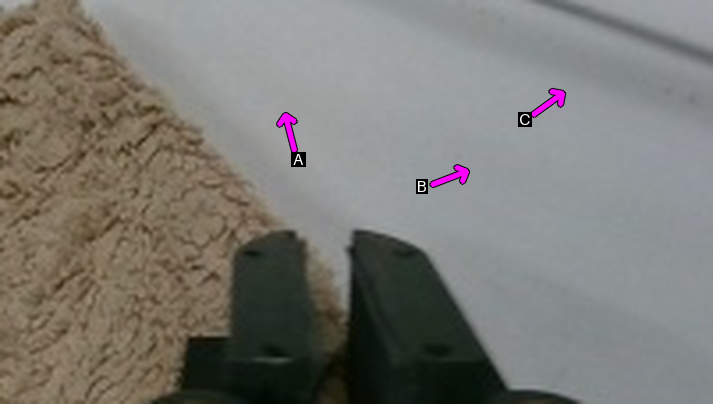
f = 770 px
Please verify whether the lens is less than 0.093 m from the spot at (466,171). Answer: no
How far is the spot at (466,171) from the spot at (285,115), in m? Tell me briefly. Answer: Between the spot at (466,171) and the spot at (285,115), the distance is 0.040 m.
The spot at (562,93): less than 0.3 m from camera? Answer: yes
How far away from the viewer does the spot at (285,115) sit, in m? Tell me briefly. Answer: The camera sees the spot at (285,115) at a depth of 0.164 m.
